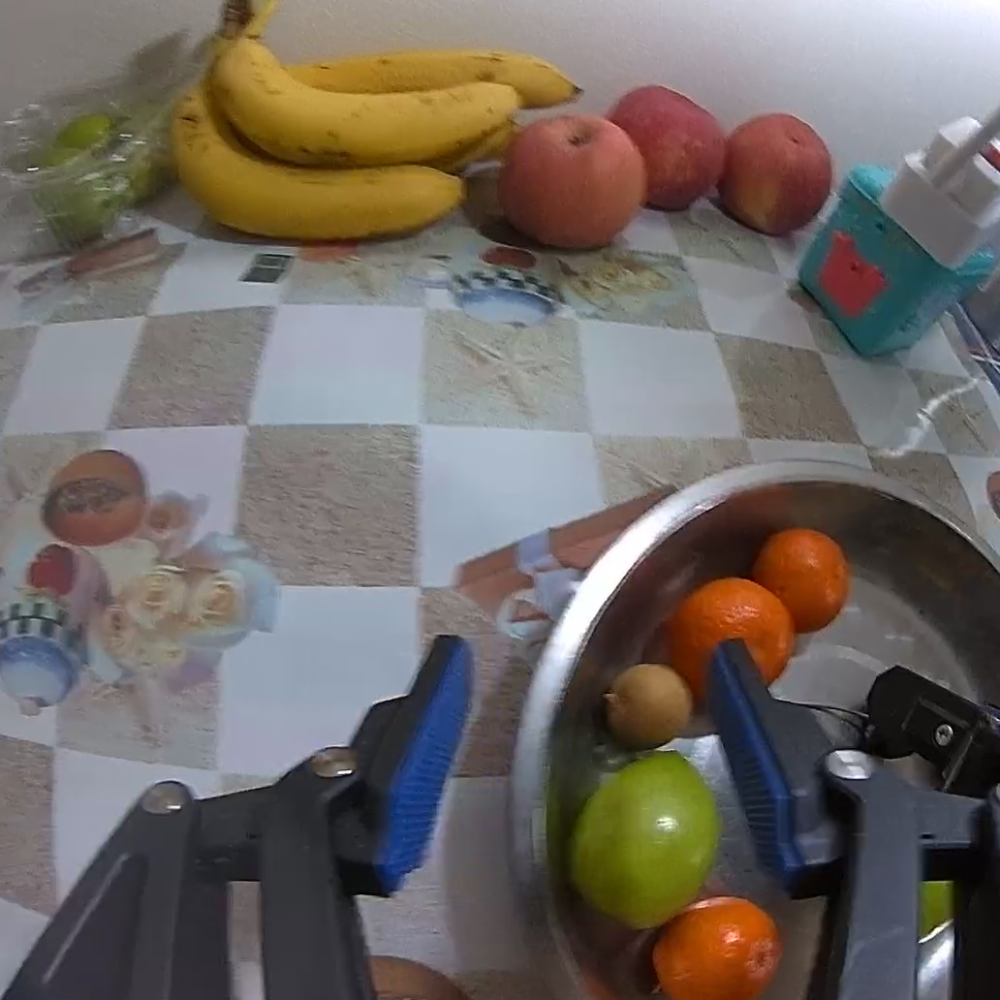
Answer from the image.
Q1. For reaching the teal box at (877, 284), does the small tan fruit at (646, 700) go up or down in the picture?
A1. up

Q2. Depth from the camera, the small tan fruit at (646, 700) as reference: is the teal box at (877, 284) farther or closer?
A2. farther

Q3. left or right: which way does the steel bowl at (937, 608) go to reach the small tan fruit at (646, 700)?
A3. left

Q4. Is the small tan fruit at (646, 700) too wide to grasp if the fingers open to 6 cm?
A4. Nope.

